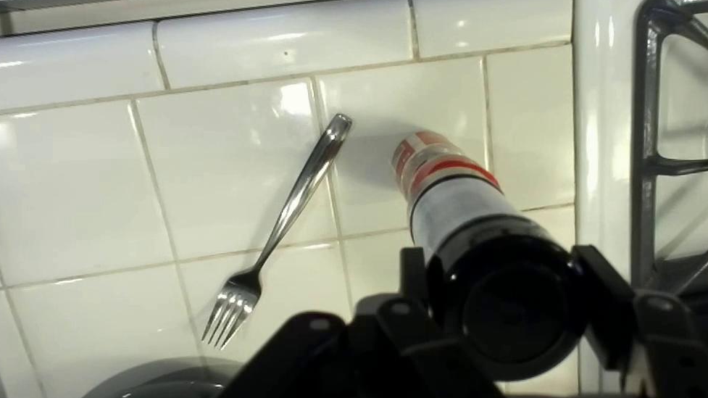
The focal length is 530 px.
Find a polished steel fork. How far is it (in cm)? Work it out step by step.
Location: (291, 214)
Edge pixels: (208, 343), (349, 118)
Apparent span = √((349 − 208)² + (343 − 118)²) = 266 px
Real span ≈ 18.4 cm
Distance = focal length × real span / apparent span = 530 × 18.4 / 266 = 36.7 cm
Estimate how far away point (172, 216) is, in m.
0.351
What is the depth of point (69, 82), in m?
0.321
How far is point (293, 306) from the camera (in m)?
0.378
